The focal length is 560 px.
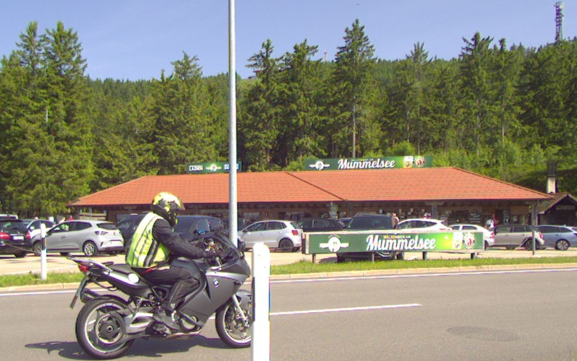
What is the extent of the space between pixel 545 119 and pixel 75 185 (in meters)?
65.1

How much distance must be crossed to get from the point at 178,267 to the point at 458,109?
79.5 meters

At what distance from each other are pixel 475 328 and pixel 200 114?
6659 centimetres

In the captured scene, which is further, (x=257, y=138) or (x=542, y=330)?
(x=257, y=138)

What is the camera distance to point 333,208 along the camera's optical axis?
46438 mm

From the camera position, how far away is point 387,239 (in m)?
15.4

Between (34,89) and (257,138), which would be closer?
(34,89)

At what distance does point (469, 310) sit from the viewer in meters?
8.61

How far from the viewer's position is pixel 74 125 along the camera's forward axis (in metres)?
53.5

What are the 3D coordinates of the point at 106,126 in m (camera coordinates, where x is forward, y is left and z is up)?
(72.07, 24.32, 7.02)

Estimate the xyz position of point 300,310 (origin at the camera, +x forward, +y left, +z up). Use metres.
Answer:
(7.97, -0.15, -1.79)

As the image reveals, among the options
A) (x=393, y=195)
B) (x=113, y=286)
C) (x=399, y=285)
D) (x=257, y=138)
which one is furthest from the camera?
(x=257, y=138)

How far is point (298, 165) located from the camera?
6269 centimetres

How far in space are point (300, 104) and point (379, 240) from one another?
65.0 m

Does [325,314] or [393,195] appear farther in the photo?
[393,195]

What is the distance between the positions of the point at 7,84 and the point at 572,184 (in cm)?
5200

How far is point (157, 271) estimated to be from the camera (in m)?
5.27

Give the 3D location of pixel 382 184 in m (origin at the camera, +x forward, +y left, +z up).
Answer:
(48.01, -7.59, -0.36)

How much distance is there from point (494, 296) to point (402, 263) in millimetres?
4382

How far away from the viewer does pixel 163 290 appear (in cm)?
536

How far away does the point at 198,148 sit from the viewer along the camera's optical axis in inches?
2881

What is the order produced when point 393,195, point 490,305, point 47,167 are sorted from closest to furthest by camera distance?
point 490,305
point 393,195
point 47,167

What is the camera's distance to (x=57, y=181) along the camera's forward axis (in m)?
51.9
